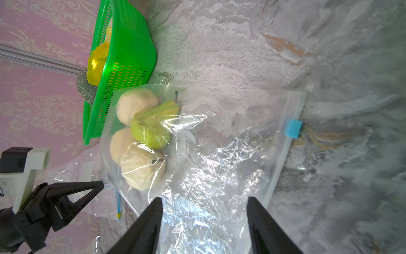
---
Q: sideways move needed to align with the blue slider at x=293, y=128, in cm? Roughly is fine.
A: 8 to the right
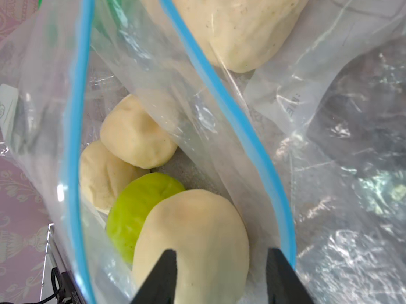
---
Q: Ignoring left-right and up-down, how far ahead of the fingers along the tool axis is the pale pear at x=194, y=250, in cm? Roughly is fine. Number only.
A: 3
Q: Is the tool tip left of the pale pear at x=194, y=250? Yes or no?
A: No.
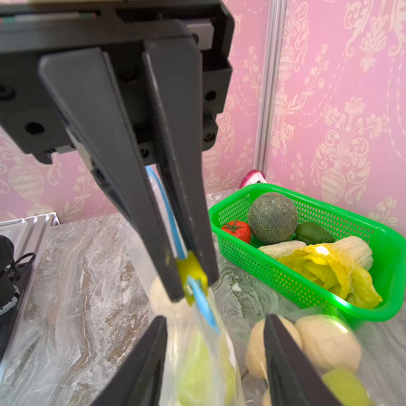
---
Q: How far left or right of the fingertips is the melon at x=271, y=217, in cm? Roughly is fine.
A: 13 to the right
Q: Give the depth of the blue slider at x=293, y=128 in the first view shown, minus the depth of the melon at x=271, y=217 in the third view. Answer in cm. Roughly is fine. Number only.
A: -39
